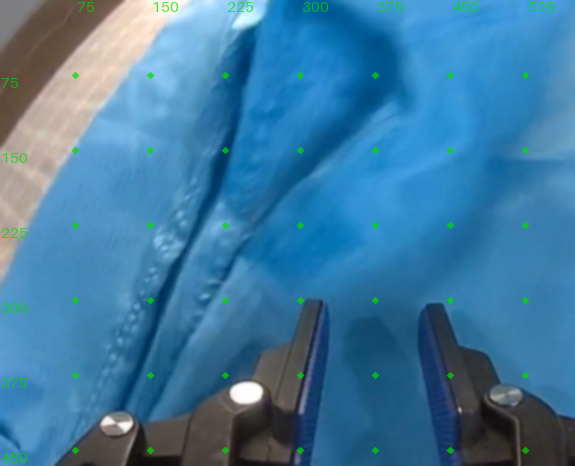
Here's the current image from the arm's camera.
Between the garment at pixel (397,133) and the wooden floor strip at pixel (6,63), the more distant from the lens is the wooden floor strip.
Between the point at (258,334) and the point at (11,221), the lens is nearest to the point at (258,334).
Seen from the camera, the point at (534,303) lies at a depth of 0.112 metres.
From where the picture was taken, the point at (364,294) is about 0.136 metres away.
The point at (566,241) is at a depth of 0.114 metres.
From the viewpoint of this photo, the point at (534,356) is 0.105 metres away.
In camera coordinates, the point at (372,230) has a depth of 0.143 metres.
